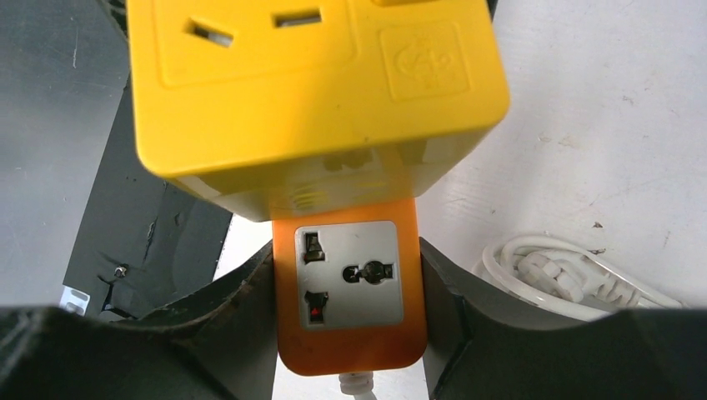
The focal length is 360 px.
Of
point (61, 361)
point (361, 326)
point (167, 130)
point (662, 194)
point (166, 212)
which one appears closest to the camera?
point (61, 361)

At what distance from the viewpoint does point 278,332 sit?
0.386ft

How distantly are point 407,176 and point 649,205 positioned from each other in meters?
0.202

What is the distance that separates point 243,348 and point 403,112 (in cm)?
6.7

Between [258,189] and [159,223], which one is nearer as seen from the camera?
[258,189]

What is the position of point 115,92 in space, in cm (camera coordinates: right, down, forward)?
(-19.9, -9.3, 29.7)

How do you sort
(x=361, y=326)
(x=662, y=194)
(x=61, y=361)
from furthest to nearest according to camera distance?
1. (x=662, y=194)
2. (x=361, y=326)
3. (x=61, y=361)

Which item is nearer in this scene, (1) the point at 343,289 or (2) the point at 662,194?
(1) the point at 343,289

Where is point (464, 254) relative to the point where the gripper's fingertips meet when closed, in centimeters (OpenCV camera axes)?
(7.2, 1.5, 8.1)

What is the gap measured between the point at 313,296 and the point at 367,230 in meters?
0.028

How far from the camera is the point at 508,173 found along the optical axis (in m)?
0.228

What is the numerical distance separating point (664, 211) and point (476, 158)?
0.362 feet

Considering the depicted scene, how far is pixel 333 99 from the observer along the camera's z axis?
6.4 centimetres

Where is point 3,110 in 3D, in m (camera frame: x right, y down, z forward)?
(-0.316, -0.084, 0.323)

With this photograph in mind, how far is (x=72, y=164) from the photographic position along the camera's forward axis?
0.302 m

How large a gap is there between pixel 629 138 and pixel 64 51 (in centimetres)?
44.0

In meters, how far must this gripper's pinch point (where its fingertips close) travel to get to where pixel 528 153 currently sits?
0.143

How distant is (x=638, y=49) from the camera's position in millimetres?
216

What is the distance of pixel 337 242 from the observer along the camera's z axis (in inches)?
4.66

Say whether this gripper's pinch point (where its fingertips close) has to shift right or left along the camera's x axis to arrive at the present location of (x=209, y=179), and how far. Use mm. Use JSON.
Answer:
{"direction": "left", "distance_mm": 26}

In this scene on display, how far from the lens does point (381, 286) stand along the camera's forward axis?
11.7 centimetres

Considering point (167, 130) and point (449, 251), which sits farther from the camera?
point (449, 251)

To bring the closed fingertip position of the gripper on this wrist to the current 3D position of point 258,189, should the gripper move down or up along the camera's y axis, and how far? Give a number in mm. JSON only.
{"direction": "up", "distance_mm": 21}

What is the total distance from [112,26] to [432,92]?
0.348m

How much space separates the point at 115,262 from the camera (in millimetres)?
287

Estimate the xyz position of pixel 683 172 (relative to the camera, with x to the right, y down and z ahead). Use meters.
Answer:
(0.191, -0.018, 0.207)

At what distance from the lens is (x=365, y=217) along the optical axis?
0.391 ft
